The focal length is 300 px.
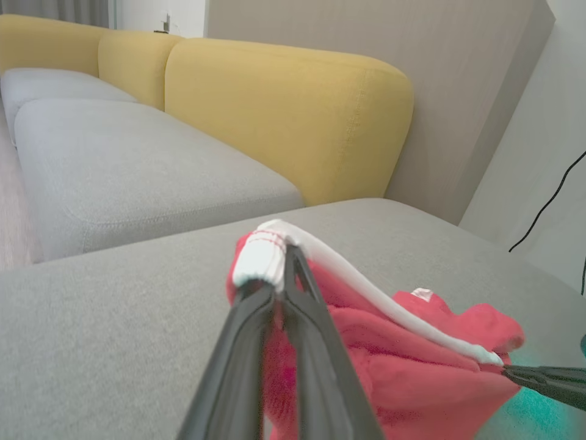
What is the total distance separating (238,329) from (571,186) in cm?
119.5

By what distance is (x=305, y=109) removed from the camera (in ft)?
2.739

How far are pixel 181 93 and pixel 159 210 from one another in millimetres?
1001

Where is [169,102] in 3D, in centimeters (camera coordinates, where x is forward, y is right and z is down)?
(144.3, -60.5, -57.6)

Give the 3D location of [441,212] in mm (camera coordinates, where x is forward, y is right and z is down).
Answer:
(938, 455, -23)

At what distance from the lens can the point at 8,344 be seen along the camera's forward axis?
21.5 centimetres

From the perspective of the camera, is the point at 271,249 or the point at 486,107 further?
the point at 486,107

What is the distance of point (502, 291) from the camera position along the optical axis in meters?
0.461

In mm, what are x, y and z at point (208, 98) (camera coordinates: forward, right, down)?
(1176, -334, -479)

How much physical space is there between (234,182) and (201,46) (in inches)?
33.83

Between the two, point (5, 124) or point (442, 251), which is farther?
point (5, 124)

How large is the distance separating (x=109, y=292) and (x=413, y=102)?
904mm

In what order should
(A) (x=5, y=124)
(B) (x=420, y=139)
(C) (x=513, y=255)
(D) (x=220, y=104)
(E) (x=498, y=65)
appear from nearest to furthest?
(C) (x=513, y=255), (E) (x=498, y=65), (B) (x=420, y=139), (D) (x=220, y=104), (A) (x=5, y=124)

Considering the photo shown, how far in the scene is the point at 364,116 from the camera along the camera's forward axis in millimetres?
762

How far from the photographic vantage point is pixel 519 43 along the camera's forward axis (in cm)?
74.4

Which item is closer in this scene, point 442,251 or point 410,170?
point 442,251

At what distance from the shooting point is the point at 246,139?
3.384 feet

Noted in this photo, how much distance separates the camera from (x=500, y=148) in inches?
40.44

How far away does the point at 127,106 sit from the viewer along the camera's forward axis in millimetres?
1215

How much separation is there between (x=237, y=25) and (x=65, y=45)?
4.942 ft

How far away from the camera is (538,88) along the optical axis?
0.930 m

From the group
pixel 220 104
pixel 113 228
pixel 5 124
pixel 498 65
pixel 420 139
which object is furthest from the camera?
pixel 5 124

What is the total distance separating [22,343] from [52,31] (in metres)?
2.696
